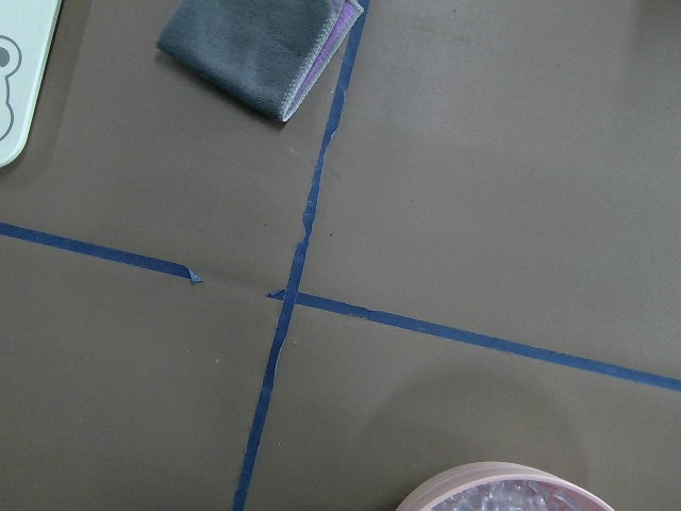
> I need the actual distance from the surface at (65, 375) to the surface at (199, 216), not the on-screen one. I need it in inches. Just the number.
6.6
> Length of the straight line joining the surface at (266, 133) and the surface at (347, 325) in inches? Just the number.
6.8
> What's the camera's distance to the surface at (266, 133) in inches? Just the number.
16.1
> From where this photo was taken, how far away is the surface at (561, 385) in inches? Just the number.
16.6
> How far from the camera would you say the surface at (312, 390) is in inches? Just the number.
16.1
